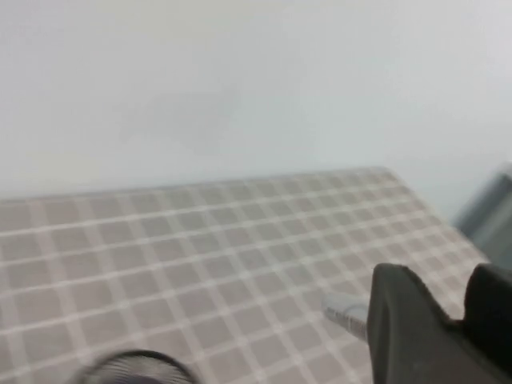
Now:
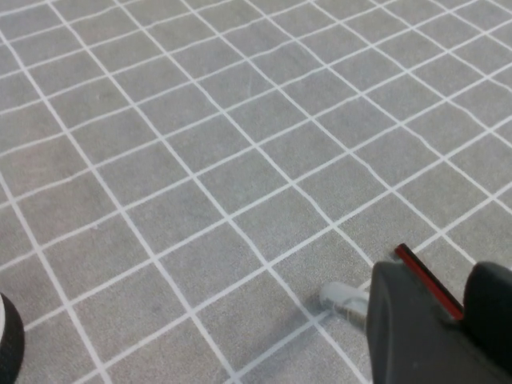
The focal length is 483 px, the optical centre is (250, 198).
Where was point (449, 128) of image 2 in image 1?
hidden
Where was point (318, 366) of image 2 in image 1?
out of view
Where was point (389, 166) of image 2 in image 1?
out of view
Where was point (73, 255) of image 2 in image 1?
out of view
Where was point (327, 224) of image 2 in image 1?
out of view
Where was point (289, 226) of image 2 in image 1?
out of view
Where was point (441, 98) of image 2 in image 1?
hidden
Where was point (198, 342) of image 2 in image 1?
out of view
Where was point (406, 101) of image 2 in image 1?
hidden
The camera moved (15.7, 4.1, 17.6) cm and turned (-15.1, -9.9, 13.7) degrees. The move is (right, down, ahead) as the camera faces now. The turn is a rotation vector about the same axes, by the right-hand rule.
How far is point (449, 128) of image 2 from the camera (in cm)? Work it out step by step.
Same point in image 1: hidden, so can't triangulate
Estimated depth ~ 34.0 cm
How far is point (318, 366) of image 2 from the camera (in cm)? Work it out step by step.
Same point in image 1: out of view, so can't triangulate
Estimated depth ~ 23.2 cm
